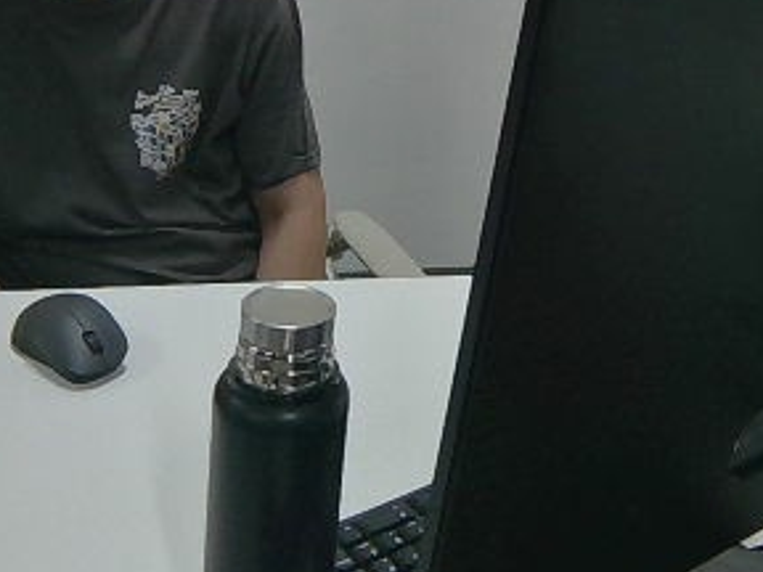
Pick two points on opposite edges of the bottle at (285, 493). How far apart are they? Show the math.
Actual span ≈ 6.7 cm
Endpoints: (209, 488), (339, 498)
Span in the image = √((339 - 209)² + (498 - 488)²) = 130 px
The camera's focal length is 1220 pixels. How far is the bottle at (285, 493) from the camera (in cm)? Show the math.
Depth = focal length × actual span / span in the image = 1220 × 6.7 / 130 = 62.9 cm
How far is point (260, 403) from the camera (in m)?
0.613
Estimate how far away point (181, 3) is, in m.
1.279
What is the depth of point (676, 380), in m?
0.534
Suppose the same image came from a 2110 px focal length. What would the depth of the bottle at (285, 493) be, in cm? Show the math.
Depth = focal length × actual span / span in the image = 2110 × 6.7 / 130 = 108.7 cm
